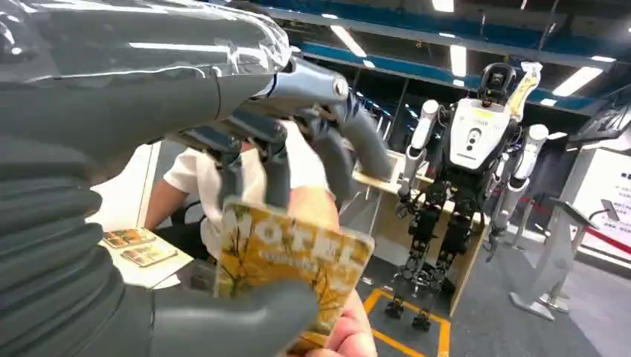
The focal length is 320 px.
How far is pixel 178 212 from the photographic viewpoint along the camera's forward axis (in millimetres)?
1047

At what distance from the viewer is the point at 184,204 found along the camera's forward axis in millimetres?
1035

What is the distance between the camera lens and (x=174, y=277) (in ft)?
1.746

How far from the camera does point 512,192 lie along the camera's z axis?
175.6cm

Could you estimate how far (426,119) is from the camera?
195.2 centimetres

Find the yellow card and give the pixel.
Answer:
[294,265]

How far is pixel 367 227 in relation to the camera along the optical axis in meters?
2.915

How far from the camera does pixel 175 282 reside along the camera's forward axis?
517 millimetres
